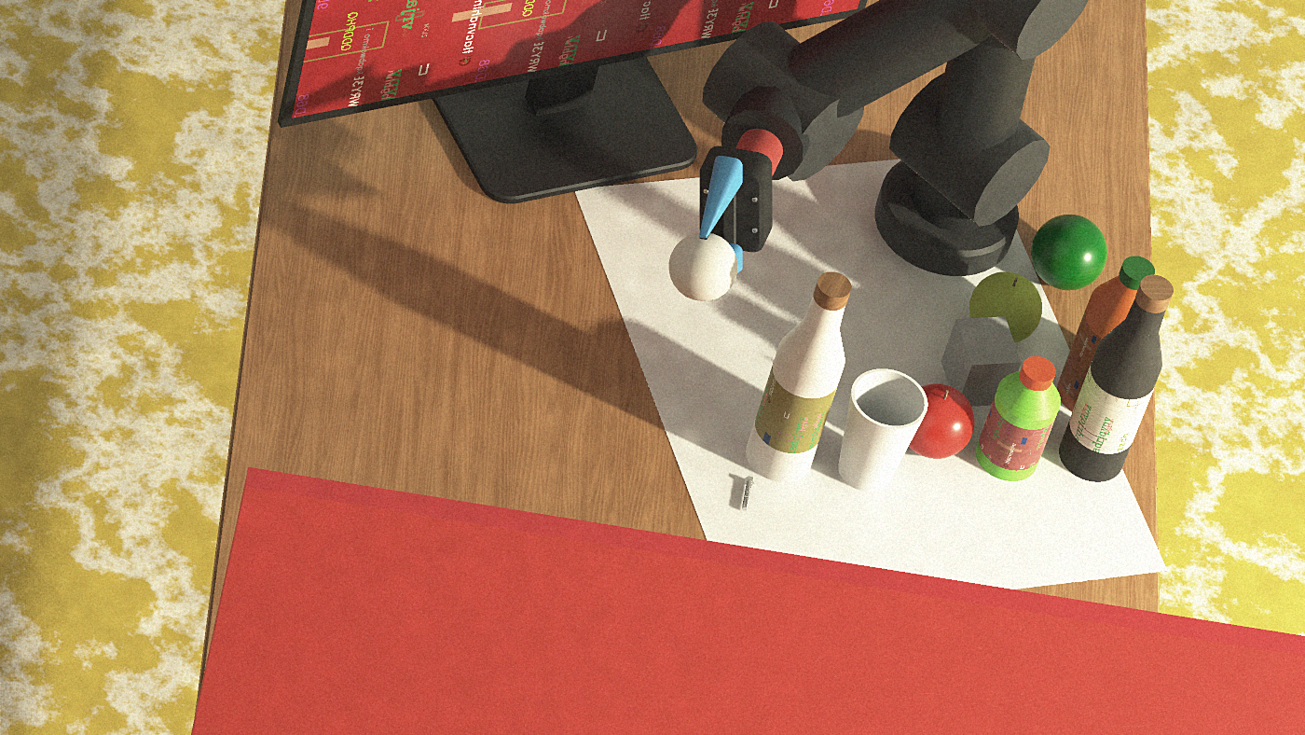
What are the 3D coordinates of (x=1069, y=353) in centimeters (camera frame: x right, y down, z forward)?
(37.9, -1.3, 499.0)

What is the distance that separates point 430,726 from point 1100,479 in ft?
2.838

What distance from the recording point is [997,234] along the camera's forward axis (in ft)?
16.690

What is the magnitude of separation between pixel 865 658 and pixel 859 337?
80.7 centimetres

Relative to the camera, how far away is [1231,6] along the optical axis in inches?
250.30

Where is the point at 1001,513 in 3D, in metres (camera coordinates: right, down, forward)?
(0.312, 0.130, 4.908)

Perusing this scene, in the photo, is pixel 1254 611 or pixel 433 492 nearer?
pixel 433 492

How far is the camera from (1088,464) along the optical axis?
4.938 metres

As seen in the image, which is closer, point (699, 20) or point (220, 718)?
point (220, 718)

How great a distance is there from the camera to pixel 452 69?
16.357 feet

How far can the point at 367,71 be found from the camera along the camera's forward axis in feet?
16.193

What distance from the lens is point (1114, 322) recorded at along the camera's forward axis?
491.4 centimetres

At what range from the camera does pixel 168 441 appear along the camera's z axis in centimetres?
561.6

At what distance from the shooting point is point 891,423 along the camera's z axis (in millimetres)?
4893

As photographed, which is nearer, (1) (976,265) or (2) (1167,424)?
(1) (976,265)

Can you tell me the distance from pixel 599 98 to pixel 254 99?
2.964 feet

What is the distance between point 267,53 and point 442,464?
1.283 m
